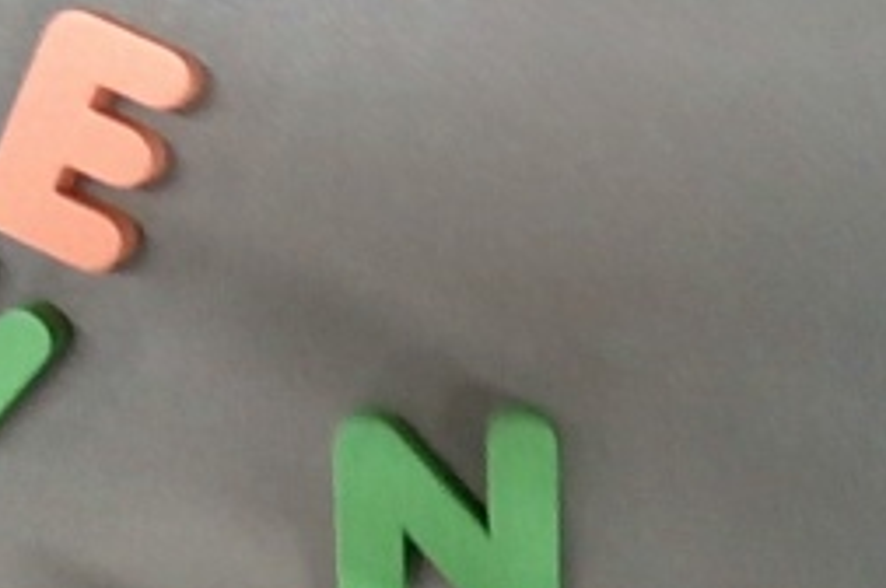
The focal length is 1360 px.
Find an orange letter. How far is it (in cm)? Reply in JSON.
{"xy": [92, 61], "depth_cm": 17.4}
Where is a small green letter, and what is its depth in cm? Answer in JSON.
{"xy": [404, 505], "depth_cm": 17.8}
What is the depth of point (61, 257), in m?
0.178
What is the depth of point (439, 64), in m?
0.178
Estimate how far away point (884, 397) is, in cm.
17.9
